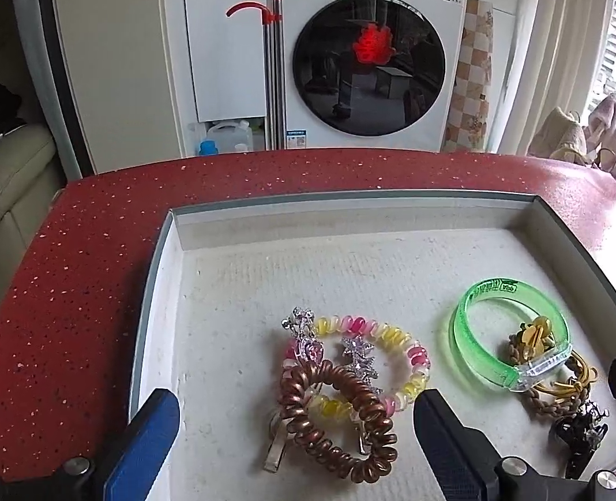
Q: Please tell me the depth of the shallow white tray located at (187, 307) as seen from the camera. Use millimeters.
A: approx. 202 mm
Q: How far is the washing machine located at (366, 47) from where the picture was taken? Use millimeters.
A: approx. 969 mm
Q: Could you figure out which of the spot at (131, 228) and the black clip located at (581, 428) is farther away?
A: the spot at (131, 228)
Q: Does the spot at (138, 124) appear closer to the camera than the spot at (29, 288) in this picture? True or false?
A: false
